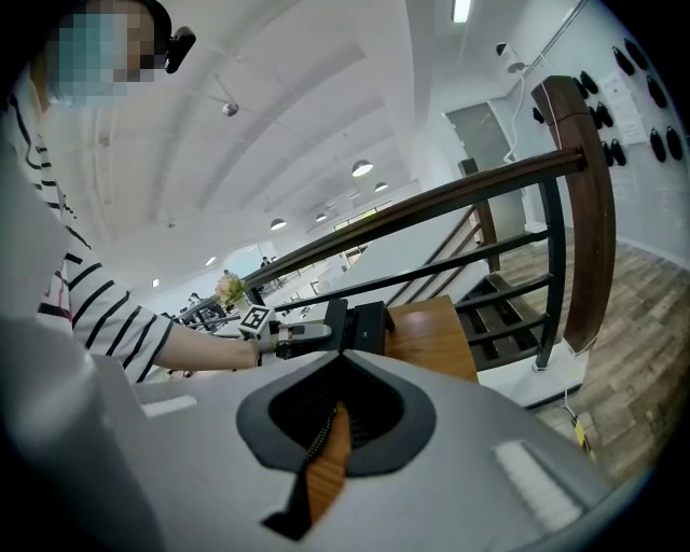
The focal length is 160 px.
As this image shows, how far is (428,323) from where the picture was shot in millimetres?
394

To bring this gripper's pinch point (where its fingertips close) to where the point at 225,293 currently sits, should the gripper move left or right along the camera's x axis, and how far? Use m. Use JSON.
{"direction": "left", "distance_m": 0.526}

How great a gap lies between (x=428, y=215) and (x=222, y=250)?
6486mm

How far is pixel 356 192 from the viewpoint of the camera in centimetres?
623.5

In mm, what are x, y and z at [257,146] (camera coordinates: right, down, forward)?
(-2007, -3002, 3078)

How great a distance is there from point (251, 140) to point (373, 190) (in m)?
4.592

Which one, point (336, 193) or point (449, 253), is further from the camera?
point (336, 193)

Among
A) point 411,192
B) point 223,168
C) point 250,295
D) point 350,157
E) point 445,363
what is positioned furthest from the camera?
point 411,192

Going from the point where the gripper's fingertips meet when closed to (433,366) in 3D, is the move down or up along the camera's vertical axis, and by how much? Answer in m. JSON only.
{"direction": "down", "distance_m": 0.136}

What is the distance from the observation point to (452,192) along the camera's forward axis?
15.75 inches

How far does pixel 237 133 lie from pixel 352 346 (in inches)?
173.48

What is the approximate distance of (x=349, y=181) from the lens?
581.2 cm

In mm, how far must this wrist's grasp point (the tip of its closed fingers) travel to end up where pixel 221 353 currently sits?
301

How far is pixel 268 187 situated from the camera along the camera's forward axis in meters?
4.762

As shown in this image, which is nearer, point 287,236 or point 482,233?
point 482,233

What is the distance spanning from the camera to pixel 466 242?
166.5cm

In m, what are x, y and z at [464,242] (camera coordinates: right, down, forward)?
(1.468, -0.356, 1.673)

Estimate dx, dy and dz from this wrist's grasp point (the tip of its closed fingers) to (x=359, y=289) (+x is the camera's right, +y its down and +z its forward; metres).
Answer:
(0.079, 0.017, 0.531)

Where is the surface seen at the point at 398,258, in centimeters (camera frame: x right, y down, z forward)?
(76.3, -18.2, 211.8)

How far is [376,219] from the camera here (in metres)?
0.507

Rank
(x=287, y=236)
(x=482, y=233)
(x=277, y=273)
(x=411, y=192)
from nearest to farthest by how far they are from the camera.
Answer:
(x=277, y=273) < (x=482, y=233) < (x=411, y=192) < (x=287, y=236)

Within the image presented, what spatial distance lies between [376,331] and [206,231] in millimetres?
6397

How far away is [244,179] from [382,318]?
5395 mm

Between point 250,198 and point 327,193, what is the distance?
2.968m

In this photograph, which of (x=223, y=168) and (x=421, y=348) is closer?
(x=421, y=348)

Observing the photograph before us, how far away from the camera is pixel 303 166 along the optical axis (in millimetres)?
4476

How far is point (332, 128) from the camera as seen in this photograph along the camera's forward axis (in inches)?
132.91
